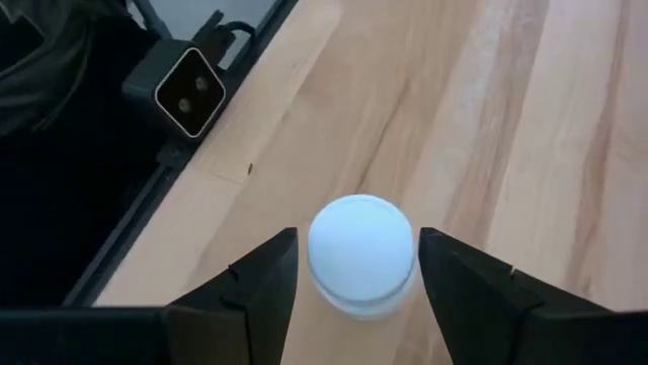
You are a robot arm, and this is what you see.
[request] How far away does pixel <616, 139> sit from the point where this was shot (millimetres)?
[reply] 182 mm.
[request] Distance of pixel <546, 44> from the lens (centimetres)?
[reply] 21.7 cm.
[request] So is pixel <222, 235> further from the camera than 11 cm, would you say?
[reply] Yes.
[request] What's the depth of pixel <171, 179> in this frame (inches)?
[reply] 8.4 in.
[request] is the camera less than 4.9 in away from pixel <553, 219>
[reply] No.
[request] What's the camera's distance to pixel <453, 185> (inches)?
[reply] 7.3 in.
